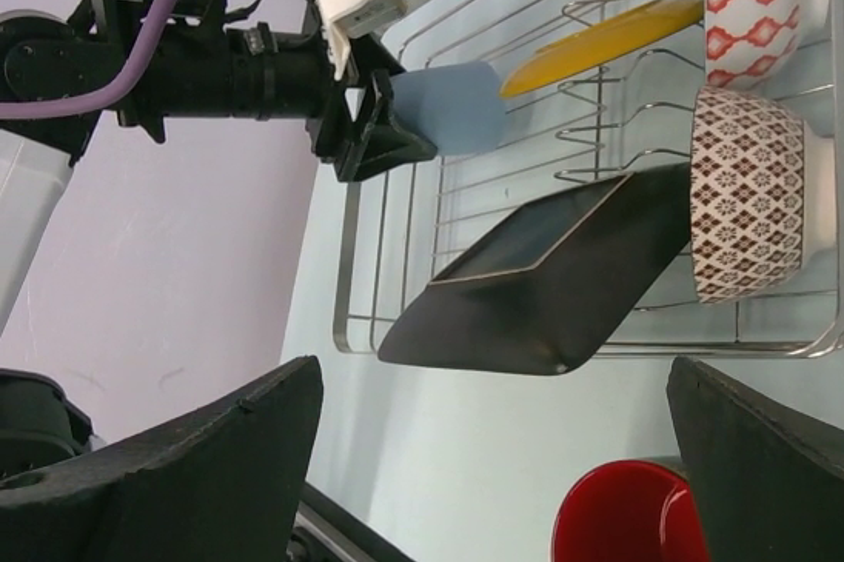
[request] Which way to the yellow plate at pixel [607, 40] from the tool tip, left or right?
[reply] right
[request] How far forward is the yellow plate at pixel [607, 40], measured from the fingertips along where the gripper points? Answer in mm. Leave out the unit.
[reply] 222
